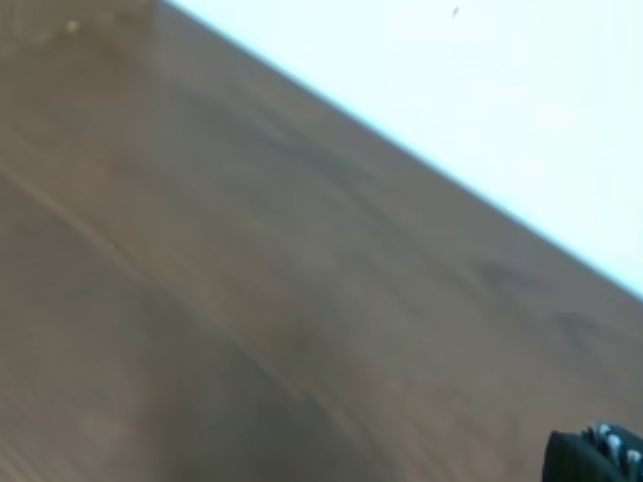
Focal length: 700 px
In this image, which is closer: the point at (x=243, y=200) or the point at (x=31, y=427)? The point at (x=31, y=427) is the nearer one.
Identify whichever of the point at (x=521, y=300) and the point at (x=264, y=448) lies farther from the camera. It would be the point at (x=521, y=300).
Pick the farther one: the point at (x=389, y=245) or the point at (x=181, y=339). The point at (x=389, y=245) is the more distant one.
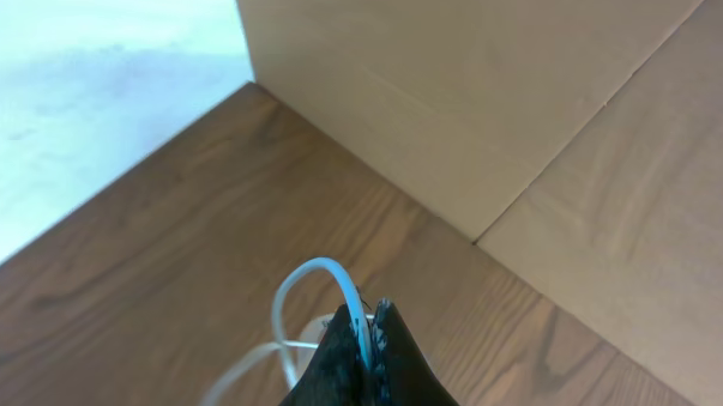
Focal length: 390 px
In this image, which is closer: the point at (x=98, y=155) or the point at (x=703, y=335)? The point at (x=703, y=335) is the nearer one.
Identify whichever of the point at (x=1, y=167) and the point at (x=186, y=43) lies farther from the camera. It would be the point at (x=186, y=43).
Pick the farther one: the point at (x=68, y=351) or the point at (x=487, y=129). The point at (x=68, y=351) is the more distant one.
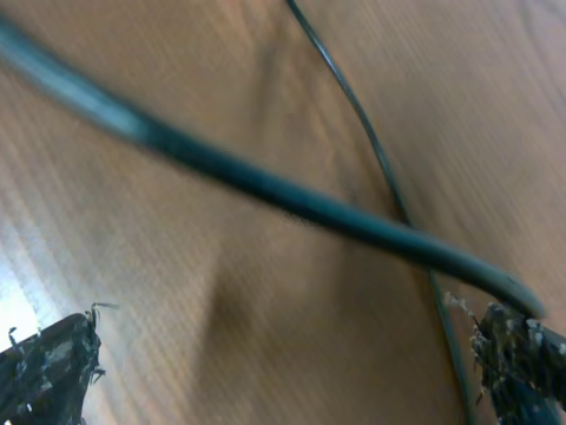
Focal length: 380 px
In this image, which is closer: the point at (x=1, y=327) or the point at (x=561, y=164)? The point at (x=1, y=327) is the nearer one.
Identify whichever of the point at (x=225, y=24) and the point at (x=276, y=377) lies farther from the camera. It would be the point at (x=225, y=24).
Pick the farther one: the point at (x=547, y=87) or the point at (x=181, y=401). The point at (x=547, y=87) is the more distant one.
